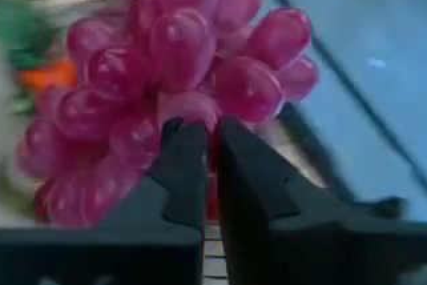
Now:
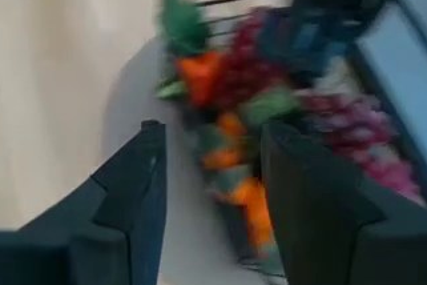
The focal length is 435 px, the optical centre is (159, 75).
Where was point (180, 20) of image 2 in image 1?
[12, 22]
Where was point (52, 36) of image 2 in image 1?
out of view
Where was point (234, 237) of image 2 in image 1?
hidden
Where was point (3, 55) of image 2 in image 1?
out of view
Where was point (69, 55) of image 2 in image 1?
out of view
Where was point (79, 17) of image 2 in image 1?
out of view
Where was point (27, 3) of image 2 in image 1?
out of view
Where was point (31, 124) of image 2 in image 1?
out of view
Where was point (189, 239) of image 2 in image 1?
hidden
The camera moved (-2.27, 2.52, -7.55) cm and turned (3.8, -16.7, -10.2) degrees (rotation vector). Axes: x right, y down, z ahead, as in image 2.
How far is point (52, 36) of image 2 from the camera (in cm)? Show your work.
Match in image 1: out of view, so can't triangulate
Depth ~ 54.9 cm
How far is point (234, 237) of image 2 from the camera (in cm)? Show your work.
Match in image 1: hidden, so can't triangulate
Depth ~ 47.3 cm
